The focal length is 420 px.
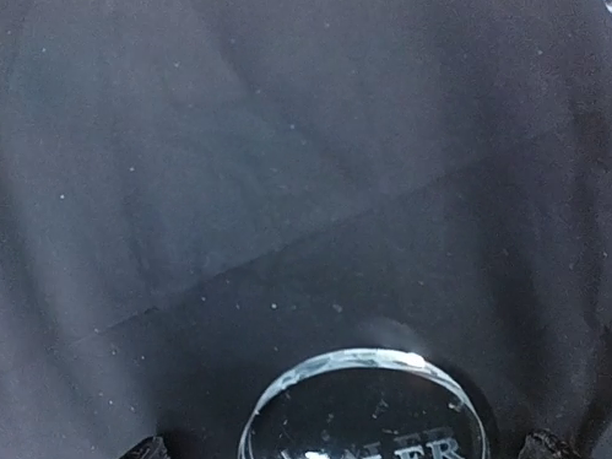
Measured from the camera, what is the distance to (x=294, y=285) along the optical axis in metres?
0.088

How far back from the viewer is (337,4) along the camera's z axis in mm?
81

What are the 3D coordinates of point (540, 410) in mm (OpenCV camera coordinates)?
(57, 44, 84)

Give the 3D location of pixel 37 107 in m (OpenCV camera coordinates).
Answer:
(-0.072, -0.033, 0.092)

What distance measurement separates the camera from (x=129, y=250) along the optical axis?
0.092 meters

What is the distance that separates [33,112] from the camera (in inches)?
3.65

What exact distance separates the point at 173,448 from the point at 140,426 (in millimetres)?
11

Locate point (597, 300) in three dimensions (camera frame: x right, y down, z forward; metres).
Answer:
(0.068, 0.016, 0.080)

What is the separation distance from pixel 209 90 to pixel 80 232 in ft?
0.154

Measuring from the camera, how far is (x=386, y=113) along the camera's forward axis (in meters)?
0.082

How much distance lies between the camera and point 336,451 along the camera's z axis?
91mm

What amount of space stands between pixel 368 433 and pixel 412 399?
14mm

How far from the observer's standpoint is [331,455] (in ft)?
0.299

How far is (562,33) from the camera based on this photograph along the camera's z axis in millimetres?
75

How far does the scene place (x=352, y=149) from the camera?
8.4 cm

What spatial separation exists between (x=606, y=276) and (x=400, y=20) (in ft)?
0.245

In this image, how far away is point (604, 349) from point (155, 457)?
114mm

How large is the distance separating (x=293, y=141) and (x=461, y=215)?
0.038 meters
